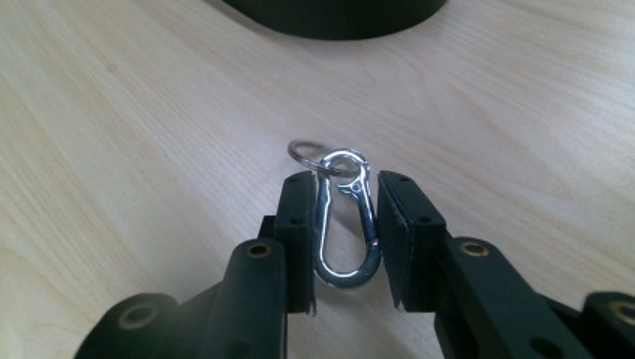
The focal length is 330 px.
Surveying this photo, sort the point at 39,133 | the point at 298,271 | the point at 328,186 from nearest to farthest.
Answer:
1. the point at 298,271
2. the point at 328,186
3. the point at 39,133

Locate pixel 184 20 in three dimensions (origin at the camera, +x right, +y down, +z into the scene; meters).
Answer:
(-0.078, -0.094, 0.191)

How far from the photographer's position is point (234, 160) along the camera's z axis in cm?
14.1

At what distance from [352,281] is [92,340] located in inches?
2.59

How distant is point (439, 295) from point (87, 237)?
128 millimetres

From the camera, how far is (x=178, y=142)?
14.6 centimetres

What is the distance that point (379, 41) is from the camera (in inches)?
6.94

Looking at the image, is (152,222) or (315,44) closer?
(152,222)

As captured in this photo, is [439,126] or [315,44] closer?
[439,126]

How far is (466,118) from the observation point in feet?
0.488

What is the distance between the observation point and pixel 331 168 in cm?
11.1

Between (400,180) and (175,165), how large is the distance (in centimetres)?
9.7

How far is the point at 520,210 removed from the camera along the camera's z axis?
0.413ft

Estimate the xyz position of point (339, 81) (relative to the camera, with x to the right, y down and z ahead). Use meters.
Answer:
(0.011, -0.049, 0.162)

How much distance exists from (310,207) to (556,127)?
0.422ft

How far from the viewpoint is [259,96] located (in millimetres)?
158

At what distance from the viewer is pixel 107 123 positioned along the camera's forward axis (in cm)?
15.3

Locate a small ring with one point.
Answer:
(297, 156)
